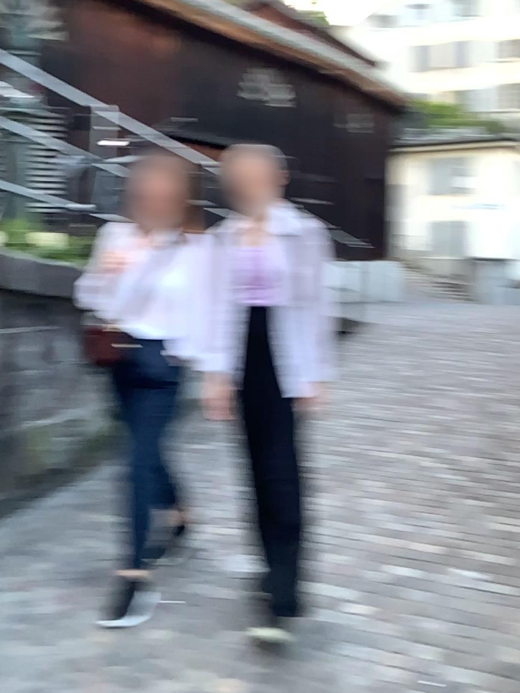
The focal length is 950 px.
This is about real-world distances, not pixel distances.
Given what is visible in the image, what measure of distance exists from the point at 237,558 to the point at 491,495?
5.04ft

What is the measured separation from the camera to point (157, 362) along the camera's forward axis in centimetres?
357

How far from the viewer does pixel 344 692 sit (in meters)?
3.00

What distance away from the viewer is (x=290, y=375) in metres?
3.43

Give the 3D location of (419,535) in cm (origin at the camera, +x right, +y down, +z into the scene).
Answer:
(71, 84, 437)

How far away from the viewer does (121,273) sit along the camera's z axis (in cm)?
360

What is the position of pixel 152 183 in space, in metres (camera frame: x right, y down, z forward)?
(-0.41, -0.62, 3.57)

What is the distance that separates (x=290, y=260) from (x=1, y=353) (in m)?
1.70

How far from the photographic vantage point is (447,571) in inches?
156

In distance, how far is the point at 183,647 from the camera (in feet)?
10.6

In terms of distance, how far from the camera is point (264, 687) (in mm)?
3009

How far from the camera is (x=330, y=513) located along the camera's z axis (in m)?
4.65

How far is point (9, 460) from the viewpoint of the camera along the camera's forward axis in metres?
4.58

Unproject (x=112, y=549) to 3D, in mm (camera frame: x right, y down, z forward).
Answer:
(-628, 857, 4087)
